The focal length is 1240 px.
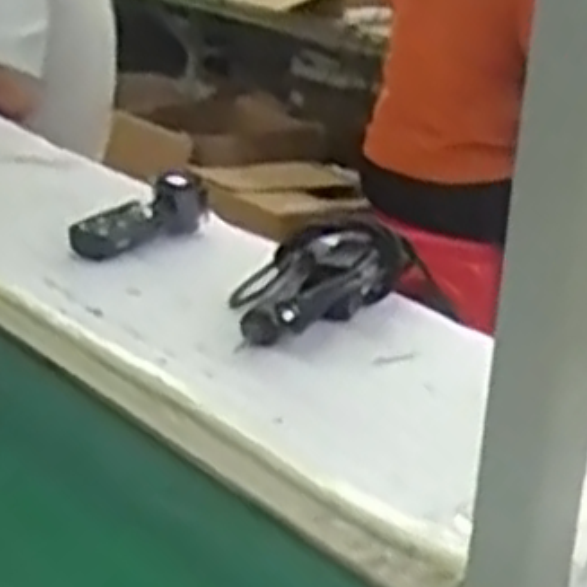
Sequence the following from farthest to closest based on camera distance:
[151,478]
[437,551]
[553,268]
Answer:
[151,478] → [437,551] → [553,268]

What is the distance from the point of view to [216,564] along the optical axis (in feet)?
2.602

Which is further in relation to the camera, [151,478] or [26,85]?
[26,85]

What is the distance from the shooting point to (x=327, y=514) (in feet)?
2.500

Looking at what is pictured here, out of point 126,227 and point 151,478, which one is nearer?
point 151,478

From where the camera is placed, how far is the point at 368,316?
41.29 inches

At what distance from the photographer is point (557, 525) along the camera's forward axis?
60.4 cm

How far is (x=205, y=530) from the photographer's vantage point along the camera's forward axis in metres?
0.821

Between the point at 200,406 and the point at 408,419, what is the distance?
0.489 ft

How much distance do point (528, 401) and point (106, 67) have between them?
4.853 ft

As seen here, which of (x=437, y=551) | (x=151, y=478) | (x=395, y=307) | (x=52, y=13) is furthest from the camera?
(x=52, y=13)

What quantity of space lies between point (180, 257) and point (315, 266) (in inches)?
6.09

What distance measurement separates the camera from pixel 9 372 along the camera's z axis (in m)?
0.899

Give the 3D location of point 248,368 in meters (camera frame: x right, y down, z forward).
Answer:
(-0.034, 0.058, 0.955)

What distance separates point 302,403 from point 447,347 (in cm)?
14.5

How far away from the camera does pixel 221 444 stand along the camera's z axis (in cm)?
87.7

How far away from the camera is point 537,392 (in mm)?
583

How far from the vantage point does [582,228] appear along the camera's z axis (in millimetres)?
555

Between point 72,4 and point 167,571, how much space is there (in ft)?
4.503

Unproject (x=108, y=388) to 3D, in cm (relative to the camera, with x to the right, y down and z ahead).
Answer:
(-13.0, 6.8, 89.2)

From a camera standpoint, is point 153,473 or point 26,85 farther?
point 26,85

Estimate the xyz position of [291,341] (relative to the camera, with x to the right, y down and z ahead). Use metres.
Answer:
(-0.001, 0.039, 0.994)

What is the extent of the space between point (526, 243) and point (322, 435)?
342 mm
